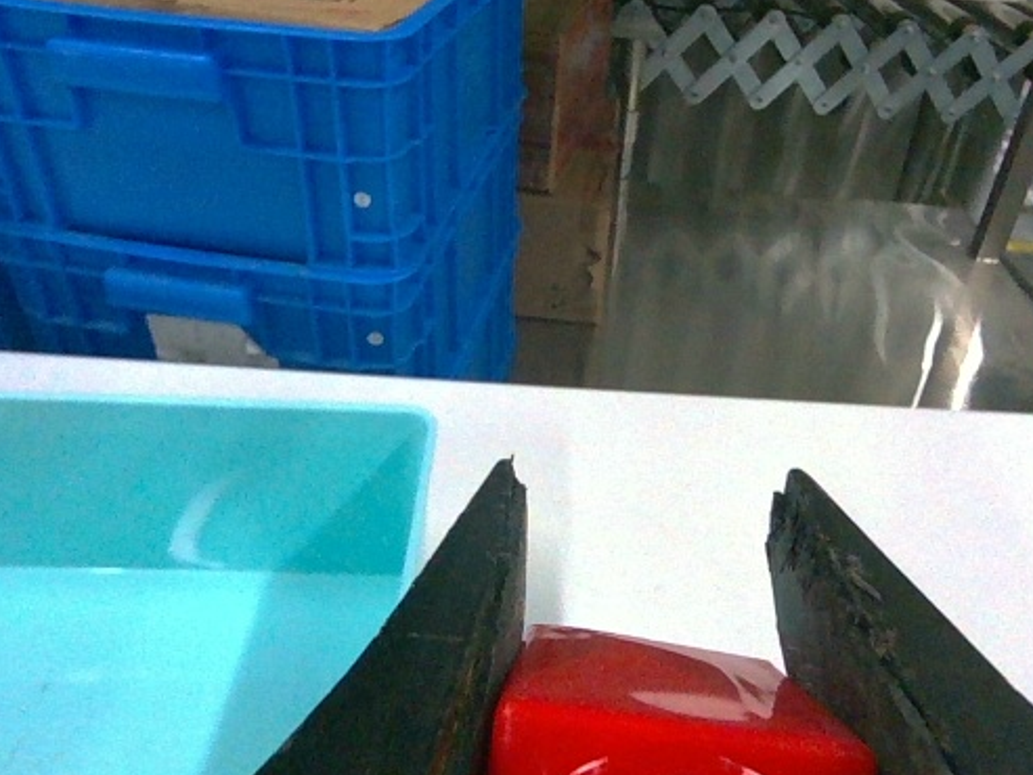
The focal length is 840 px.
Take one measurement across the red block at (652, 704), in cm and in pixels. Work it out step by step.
True size ≈ 3.1 cm
Opposite edges: (497, 704), (818, 704)
Apparent size = 818 - 497 = 321 px
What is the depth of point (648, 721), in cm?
7.0
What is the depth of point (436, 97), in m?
0.57
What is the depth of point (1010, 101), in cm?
136.3
